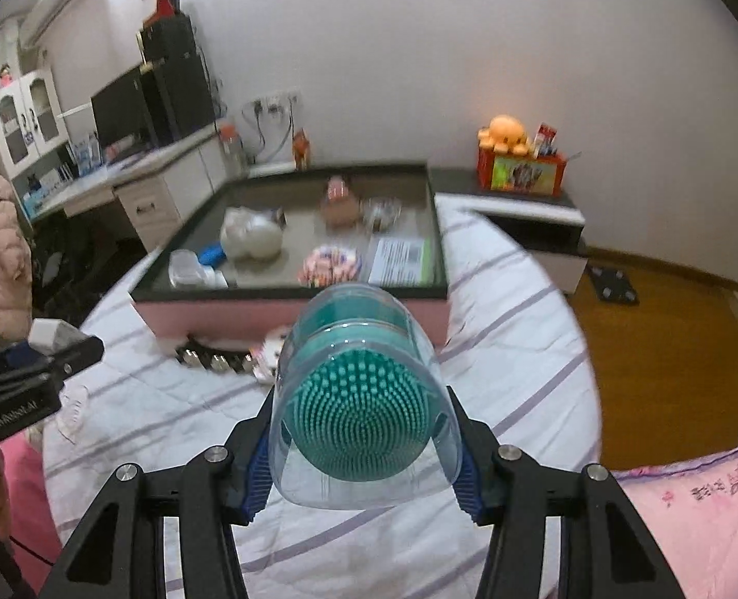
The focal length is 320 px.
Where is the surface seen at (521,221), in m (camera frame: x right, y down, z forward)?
(0.527, -0.272, 0.990)

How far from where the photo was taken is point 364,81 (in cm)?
105.1

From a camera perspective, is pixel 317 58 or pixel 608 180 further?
pixel 608 180

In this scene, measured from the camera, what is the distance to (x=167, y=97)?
2.806 ft

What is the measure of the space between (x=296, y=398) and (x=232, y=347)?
7.85 inches

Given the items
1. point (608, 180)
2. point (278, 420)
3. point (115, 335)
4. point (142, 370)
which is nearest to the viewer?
point (278, 420)

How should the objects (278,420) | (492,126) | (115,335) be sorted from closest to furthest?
(278,420) < (115,335) < (492,126)

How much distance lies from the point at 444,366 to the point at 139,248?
246.8 centimetres

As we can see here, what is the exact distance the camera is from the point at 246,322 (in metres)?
0.236

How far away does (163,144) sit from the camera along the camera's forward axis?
38.77 inches

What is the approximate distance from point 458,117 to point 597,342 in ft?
3.423

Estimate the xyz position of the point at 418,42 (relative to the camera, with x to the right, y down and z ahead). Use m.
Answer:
(0.195, -0.974, 0.903)

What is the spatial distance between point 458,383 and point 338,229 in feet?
0.737

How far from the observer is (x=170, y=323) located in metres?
0.250

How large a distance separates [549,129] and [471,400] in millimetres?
1291

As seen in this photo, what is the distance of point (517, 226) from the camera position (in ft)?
3.306

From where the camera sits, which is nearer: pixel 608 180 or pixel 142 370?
pixel 142 370

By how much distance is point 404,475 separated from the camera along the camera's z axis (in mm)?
84

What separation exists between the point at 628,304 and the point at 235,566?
1.650 meters

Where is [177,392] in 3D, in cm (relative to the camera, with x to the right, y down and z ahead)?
(-15.6, 7.5, 21.8)

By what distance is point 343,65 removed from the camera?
39.75 inches

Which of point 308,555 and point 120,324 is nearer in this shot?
point 308,555

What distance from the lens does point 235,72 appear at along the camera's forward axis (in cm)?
104.4
